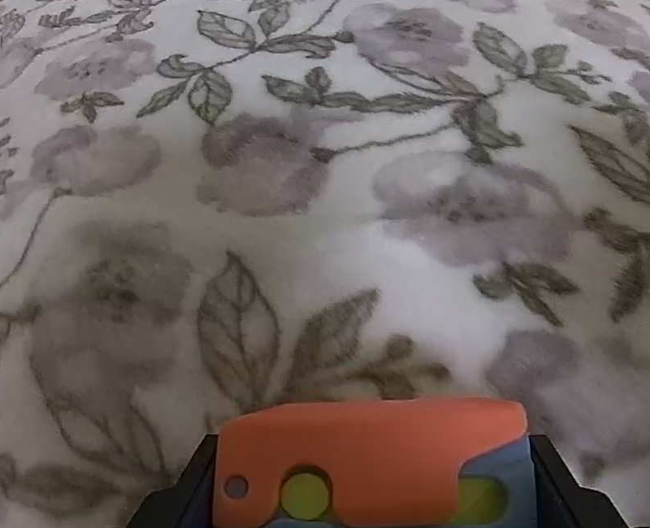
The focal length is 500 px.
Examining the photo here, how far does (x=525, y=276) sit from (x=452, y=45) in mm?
141

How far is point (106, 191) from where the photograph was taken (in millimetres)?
185

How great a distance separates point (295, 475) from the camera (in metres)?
0.10

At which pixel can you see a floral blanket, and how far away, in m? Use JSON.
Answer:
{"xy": [293, 123], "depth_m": 0.201}

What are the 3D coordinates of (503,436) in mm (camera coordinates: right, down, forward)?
(38, 37, 97)

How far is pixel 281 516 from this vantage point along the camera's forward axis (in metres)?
0.09

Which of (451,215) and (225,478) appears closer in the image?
(225,478)

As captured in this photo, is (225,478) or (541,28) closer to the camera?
(225,478)

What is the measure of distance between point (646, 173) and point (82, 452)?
0.24m

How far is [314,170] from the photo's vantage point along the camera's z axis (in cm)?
18.6

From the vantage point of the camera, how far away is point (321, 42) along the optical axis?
237 millimetres

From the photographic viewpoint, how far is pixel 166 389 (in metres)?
0.14

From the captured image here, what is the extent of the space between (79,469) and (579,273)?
0.17m

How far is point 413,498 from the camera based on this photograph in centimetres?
9.1

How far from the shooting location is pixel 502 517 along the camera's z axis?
3.46 inches

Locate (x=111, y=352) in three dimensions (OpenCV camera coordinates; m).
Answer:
(-0.068, 0.026, 0.147)

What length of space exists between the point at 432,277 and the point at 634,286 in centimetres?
7.6

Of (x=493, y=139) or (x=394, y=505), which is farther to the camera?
(x=493, y=139)
